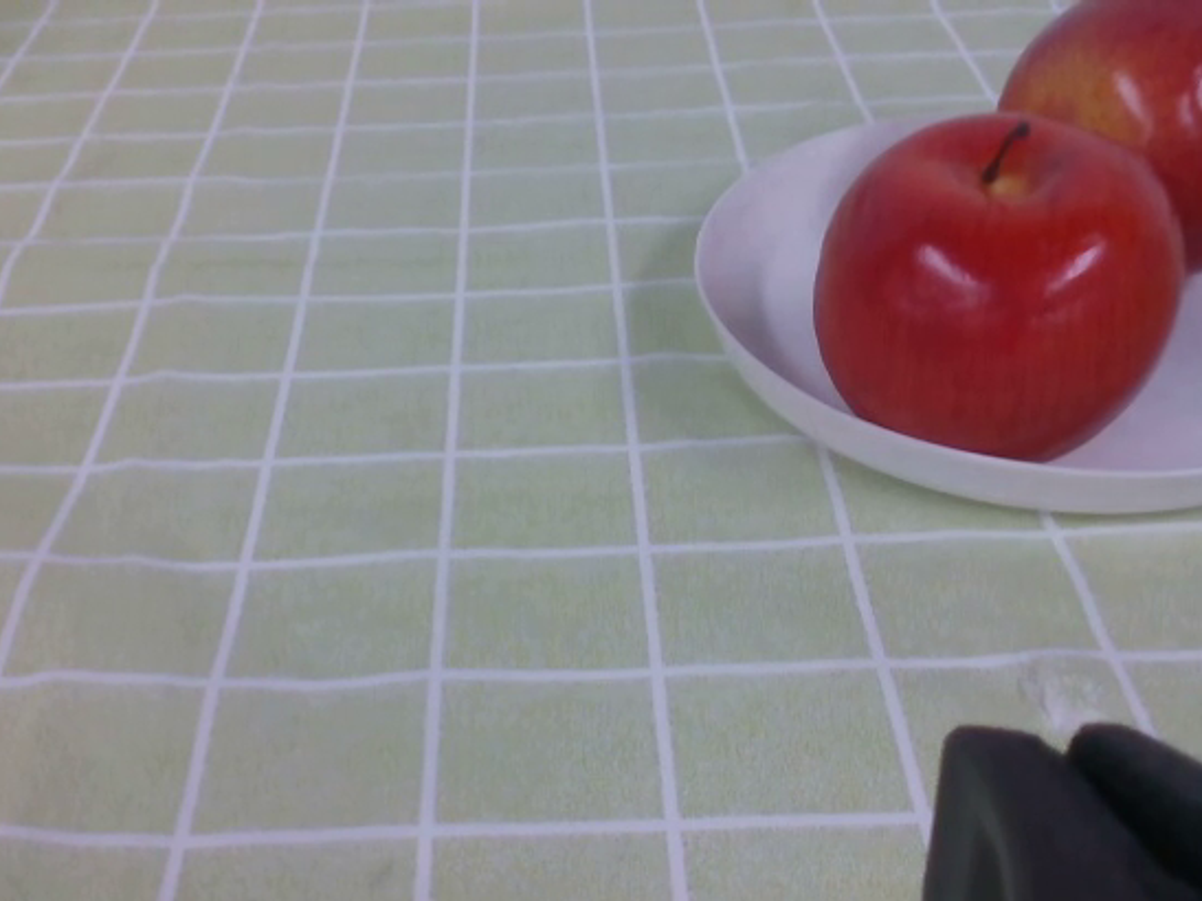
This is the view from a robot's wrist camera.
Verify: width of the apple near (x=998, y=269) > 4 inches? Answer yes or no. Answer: No
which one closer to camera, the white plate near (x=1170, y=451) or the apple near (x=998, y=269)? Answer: Pretty sure it's the apple.
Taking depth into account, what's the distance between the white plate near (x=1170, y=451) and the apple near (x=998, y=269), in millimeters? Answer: It's about 82 millimeters.
